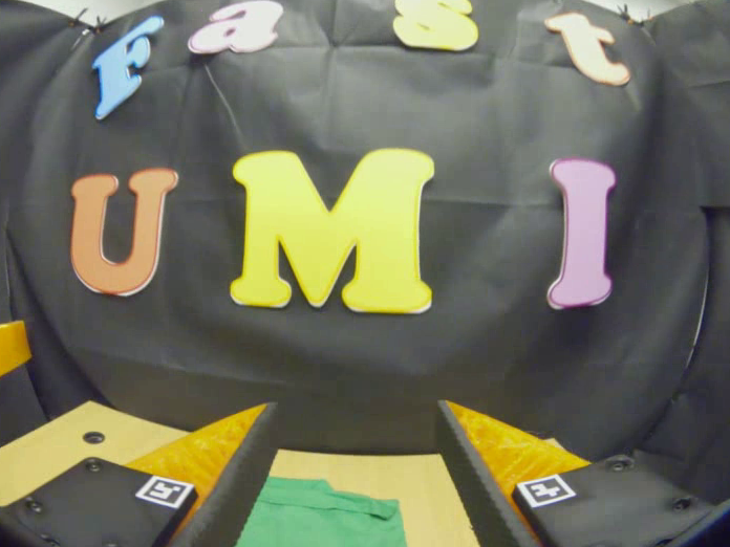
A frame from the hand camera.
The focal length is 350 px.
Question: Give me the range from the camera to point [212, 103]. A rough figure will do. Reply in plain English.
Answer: The depth at point [212, 103] is 54 centimeters.

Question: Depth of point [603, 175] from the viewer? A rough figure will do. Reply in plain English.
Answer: In camera coordinates, point [603, 175] has a depth of 51 centimeters.

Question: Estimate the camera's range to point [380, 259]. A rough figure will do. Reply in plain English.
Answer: Measured from the camera, point [380, 259] is 55 centimeters away.

